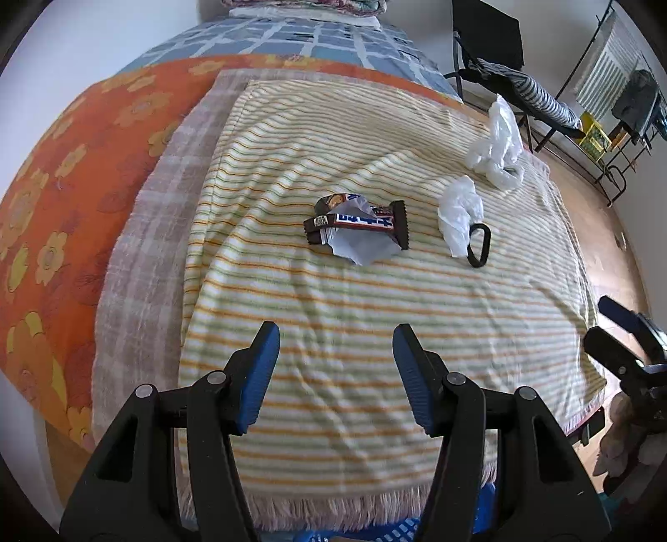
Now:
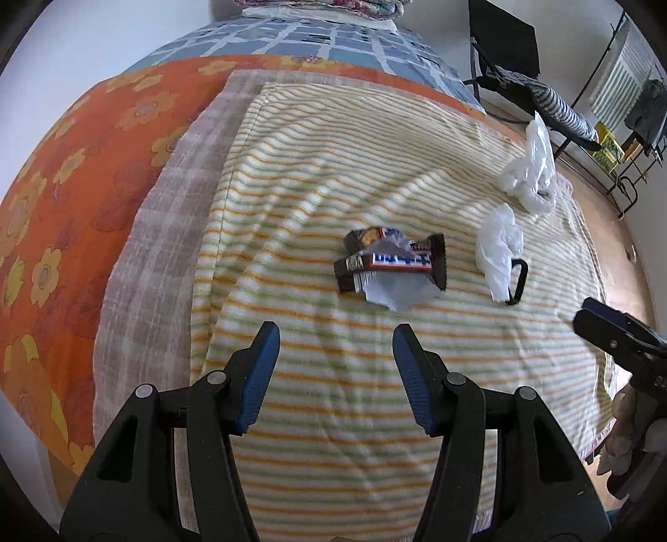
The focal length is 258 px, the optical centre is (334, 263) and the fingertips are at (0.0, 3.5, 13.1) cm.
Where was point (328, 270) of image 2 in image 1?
[301, 231]
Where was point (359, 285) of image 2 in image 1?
[325, 238]
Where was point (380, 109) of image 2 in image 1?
[354, 100]
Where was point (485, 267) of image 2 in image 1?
[443, 227]
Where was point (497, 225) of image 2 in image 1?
[455, 192]
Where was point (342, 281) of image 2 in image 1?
[311, 236]
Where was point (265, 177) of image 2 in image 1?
[249, 160]
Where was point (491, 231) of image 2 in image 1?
[448, 197]
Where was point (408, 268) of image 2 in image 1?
[370, 227]
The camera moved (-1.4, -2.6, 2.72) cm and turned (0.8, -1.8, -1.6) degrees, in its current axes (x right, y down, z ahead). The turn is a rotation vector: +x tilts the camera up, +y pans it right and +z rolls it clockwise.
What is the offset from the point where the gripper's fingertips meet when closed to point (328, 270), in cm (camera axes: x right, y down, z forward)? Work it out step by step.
In image 1: (301, 231)
Lens distortion: small
With the camera's turn undone = (301, 231) rotated by (-0.8, 1.8, 1.6) degrees = (310, 234)
Shift in y = 234 - 270 = -36 px
Pixels from centre = 234 - 263 = -29 px
Depth = (focal length * move down - pixels from centre * move ahead) / shift = (258 * (-2.6) - (-29) * 2.72) / (-36) = (-670.8 - (-78.88)) / (-36) = -591.92 / (-36) = 16.4 cm
Right of the camera = (x - centre x) * depth / focal length = (328 - 334) * 16.4 / 258 = -0.4 cm
Down from the camera = (y - centre y) * depth / focal length = (270 - 263) * 16.4 / 258 = 0.4 cm
From the fingertips = (right, down, depth) - fingertips = (-0.4, 0.4, 16.4) - (0.0, 3.5, 13.1) = (-0.4, -3.1, 3.3) cm
Between the fingers? no
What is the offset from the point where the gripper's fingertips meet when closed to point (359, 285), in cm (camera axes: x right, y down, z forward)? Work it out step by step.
In image 1: (325, 238)
Lens distortion: small
With the camera's turn undone = (325, 238) rotated by (-0.8, 1.8, 1.6) degrees = (334, 242)
Shift in y = 242 - 285 = -43 px
Pixels from centre = 242 - 263 = -21 px
Depth = (focal length * move down - pixels from centre * move ahead) / shift = (258 * (-2.6) - (-21) * 2.72) / (-43) = (-670.8 - (-57.12)) / (-43) = -613.68 / (-43) = 14.3 cm
Right of the camera = (x - centre x) * depth / focal length = (359 - 334) * 14.3 / 258 = 1.4 cm
Down from the camera = (y - centre y) * depth / focal length = (285 - 263) * 14.3 / 258 = 1.2 cm
From the fingertips = (right, down, depth) - fingertips = (1.4, 1.2, 14.3) - (0.0, 3.5, 13.1) = (1.4, -2.3, 1.2) cm
Between the fingers? no
